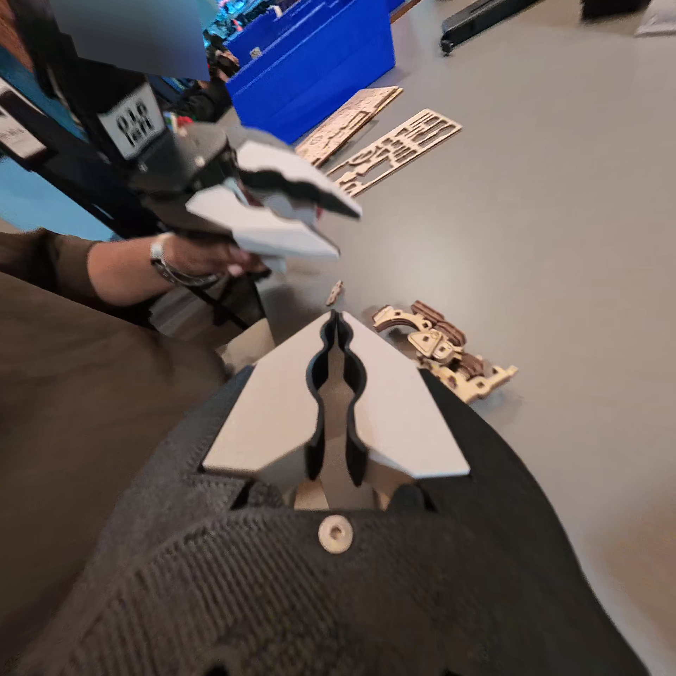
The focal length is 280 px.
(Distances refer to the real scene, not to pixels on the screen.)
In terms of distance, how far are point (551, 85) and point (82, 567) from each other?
52.8 centimetres

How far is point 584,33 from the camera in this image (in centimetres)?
29.8

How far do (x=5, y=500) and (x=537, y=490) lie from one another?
0.798 ft

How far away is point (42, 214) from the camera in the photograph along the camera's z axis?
3132 millimetres

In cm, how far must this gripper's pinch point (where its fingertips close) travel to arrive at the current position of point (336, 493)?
10.9

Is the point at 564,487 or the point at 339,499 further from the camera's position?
the point at 339,499

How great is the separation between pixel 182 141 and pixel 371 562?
0.260m

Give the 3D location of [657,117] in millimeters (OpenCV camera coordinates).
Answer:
(232, -160, 206)

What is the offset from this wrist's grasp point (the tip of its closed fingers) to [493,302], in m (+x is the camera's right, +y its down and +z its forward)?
(0.104, -0.009, 0.037)

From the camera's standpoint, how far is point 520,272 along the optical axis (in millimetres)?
192

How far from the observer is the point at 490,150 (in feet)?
0.884

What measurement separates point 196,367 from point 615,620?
1.011ft

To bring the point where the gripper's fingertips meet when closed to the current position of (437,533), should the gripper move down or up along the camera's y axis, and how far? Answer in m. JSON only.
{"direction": "down", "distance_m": 0.049}

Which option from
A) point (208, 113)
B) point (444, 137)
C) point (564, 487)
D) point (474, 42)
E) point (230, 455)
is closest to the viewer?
point (230, 455)

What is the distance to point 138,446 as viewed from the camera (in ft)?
0.659

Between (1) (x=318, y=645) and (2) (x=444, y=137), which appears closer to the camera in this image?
(1) (x=318, y=645)

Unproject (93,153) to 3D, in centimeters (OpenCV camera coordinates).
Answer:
(-73.3, -55.2, 84.9)

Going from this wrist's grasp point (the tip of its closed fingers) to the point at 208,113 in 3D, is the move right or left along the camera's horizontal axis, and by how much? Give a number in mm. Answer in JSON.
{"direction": "left", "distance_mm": 406}

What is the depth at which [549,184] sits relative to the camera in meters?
0.219

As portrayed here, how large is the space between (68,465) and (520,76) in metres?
0.532

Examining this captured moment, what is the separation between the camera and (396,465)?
2.57 inches

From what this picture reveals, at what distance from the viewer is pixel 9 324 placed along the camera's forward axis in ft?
0.656

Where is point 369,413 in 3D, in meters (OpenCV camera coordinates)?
(0.009, 0.021, 0.078)

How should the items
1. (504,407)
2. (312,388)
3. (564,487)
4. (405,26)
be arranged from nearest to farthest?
(312,388), (564,487), (504,407), (405,26)

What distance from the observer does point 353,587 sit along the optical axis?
0.044 metres

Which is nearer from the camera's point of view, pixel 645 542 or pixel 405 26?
pixel 645 542

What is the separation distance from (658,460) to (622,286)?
94 millimetres
